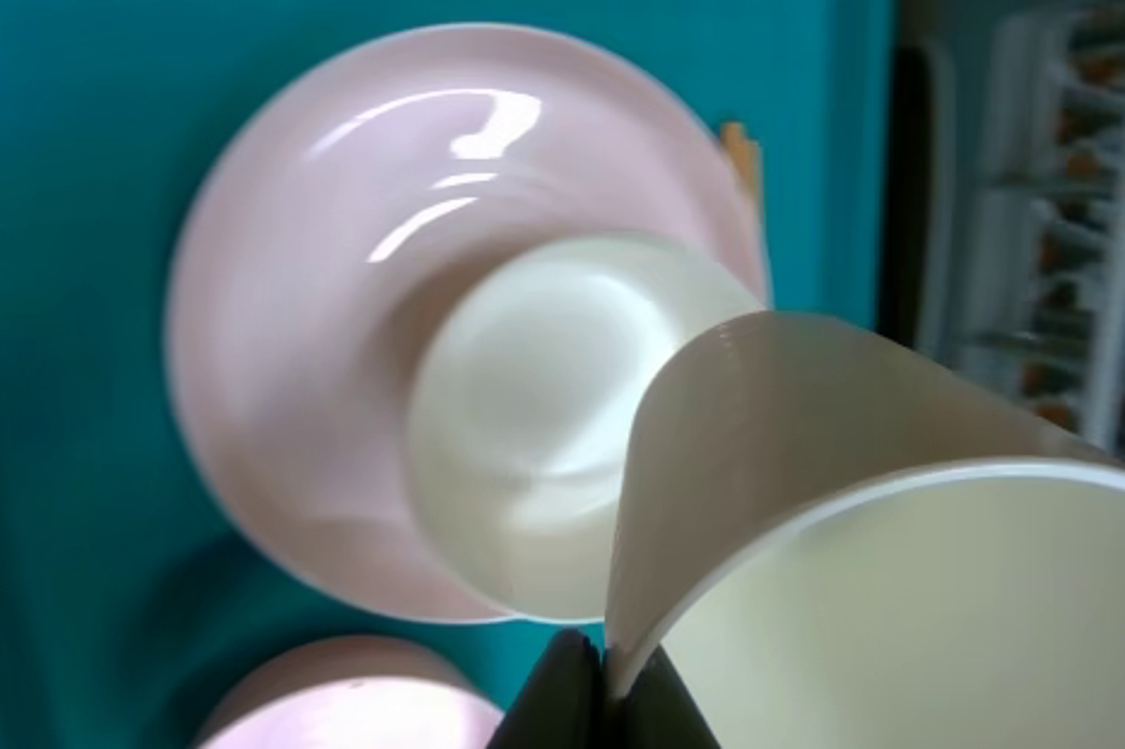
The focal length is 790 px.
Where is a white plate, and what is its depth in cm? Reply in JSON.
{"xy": [473, 143], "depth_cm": 24.0}
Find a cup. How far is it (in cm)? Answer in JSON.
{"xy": [981, 637], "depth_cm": 12.2}
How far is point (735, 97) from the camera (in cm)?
27.1
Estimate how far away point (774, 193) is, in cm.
28.4
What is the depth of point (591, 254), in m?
0.258
